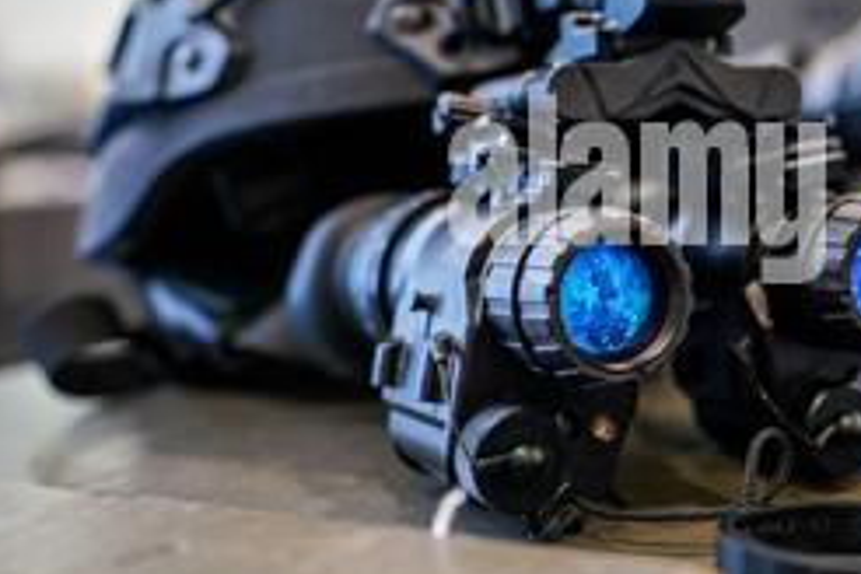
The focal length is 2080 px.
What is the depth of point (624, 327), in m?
0.451
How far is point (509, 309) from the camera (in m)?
0.435
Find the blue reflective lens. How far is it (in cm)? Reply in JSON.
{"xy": [607, 299], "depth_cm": 45.1}
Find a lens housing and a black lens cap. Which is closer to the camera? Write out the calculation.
Lens housing: pixel (589, 295), depth: about 44.8 cm
Black lens cap: pixel (838, 561), depth: about 40.2 cm
Depths: 40.2 < 44.8
Answer: black lens cap
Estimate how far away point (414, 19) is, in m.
0.592
